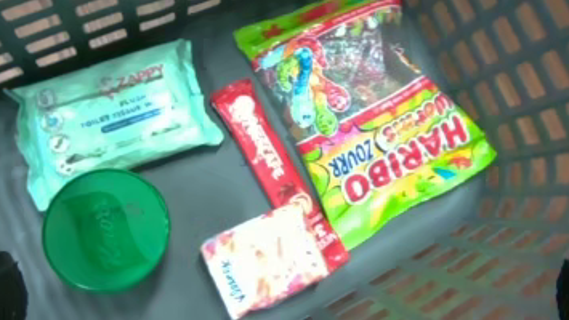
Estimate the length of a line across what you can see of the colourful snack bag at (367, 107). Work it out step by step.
Real size ≈ 17.4 cm
Opposite edges: (311, 5), (421, 202)
Apparent size = √((421 - 311)² + (202 - 5)²) = 226 px
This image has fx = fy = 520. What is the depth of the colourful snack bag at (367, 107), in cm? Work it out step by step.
Depth = focal length · real size / apparent size = 520 · 17.4 / 226 = 40.0 cm
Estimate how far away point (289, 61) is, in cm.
39.0
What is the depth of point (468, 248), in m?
0.347
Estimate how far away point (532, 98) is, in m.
0.355
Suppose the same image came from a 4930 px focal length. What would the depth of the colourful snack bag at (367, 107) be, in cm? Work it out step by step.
Depth = focal length · real size / apparent size = 4930 · 17.4 / 226 = 379.6 cm
